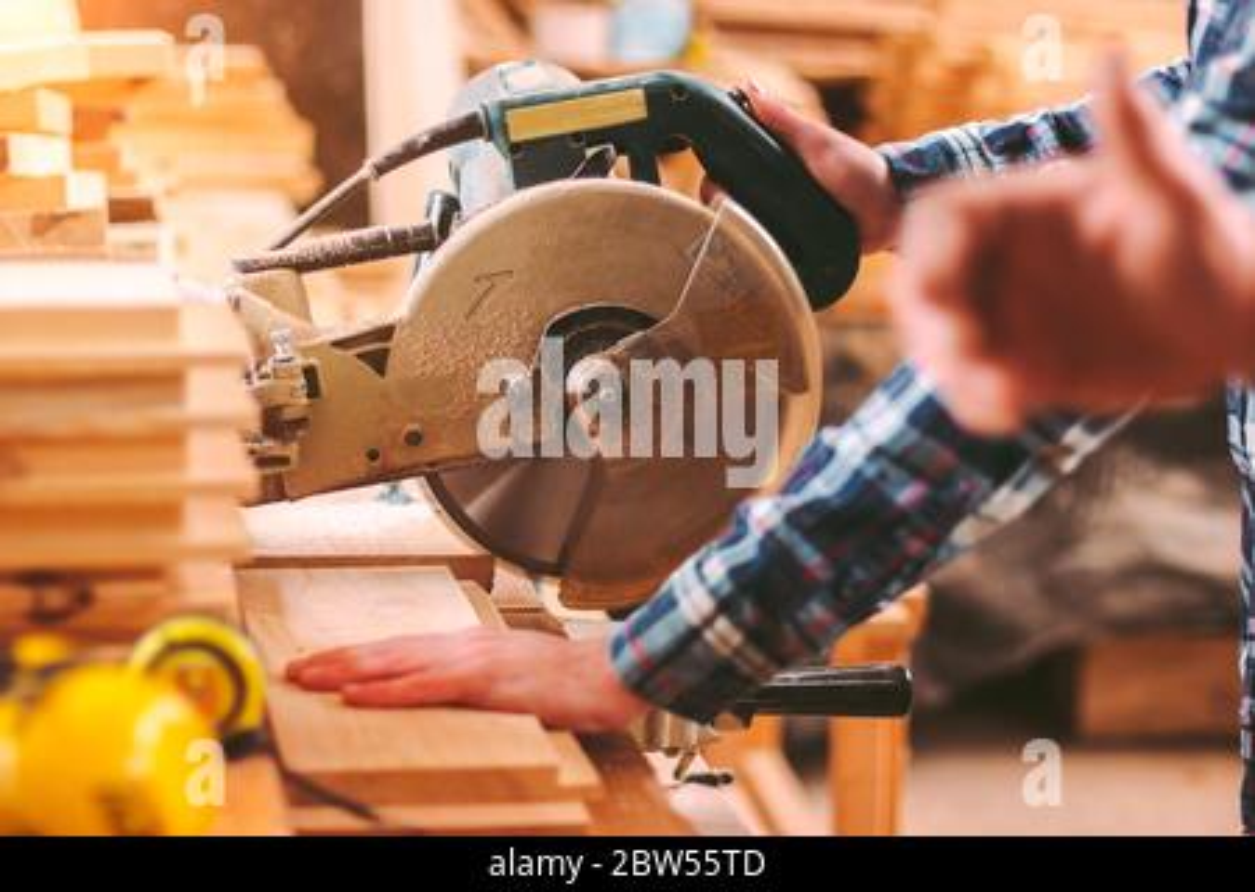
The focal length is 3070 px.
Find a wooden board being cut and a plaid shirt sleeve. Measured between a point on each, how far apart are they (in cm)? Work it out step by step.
Wooden board being cut: at (389, 734), depth ≈ 176.5 cm
Plaid shirt sleeve: at (857, 489), depth ≈ 178.0 cm
Gap across the image ≈ 30.5 cm
Depth gap = 178.0 − 176.5 = 1.5 cm
Total distance = √(gap across the image² + depth gap²) = √(30.5² + 1.5²) = 30.5 cm
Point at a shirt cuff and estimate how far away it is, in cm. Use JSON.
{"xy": [684, 656], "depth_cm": 181.5}
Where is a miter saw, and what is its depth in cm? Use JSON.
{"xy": [581, 294], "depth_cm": 208.3}
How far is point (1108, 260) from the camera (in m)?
1.436
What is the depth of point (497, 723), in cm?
179.2
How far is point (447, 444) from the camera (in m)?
2.107
